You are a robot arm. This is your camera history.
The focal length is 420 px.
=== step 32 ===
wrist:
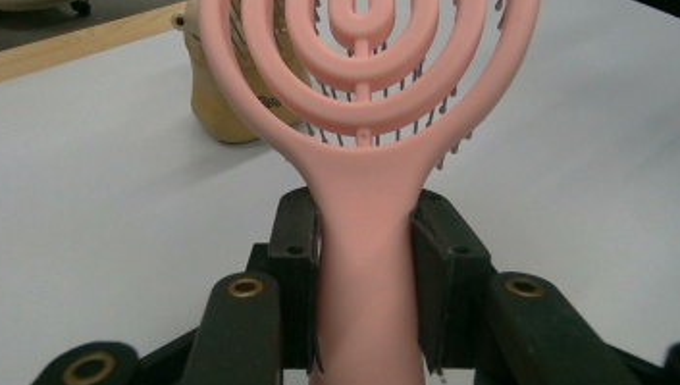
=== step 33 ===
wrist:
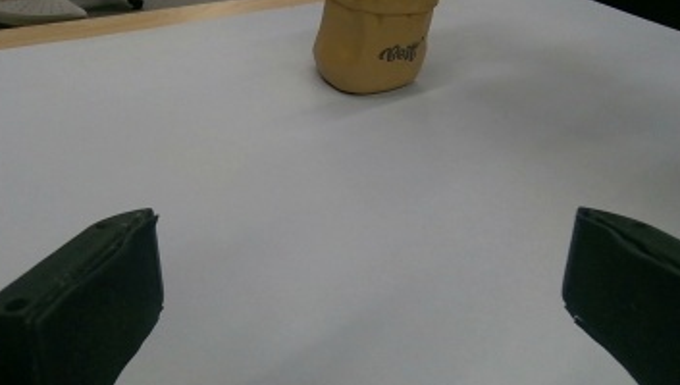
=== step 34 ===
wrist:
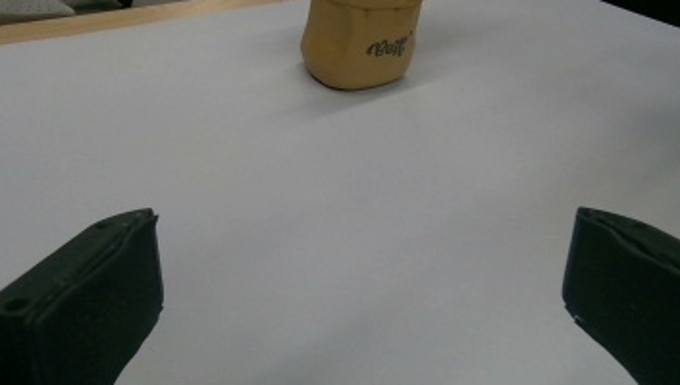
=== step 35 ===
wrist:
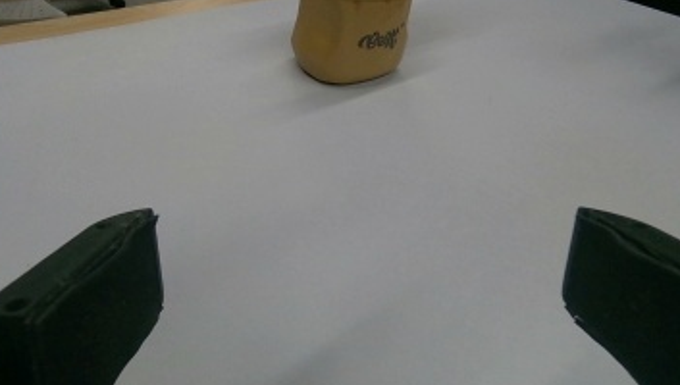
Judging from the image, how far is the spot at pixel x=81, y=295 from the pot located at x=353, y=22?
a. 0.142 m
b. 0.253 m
b.

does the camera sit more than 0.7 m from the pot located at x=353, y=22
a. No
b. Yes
a.

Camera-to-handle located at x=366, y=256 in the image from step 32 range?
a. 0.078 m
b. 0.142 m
a.

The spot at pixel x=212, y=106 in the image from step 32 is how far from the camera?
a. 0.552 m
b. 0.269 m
b.

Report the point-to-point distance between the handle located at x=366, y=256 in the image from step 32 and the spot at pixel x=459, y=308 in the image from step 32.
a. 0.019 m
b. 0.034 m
a.

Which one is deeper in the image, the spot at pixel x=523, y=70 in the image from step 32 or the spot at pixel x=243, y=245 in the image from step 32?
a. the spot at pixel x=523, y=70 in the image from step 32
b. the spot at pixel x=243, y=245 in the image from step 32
a.

